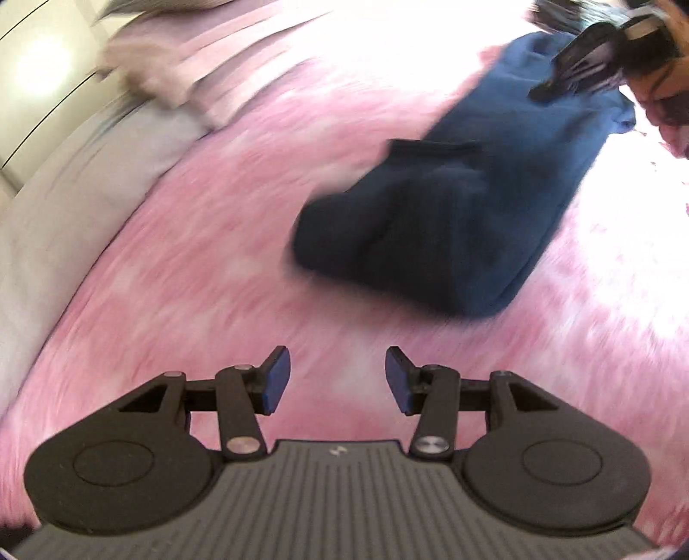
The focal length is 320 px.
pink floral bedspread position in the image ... 194,259
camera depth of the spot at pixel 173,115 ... 43 centimetres
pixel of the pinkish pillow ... 207,82
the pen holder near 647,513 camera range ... no pen holder in view
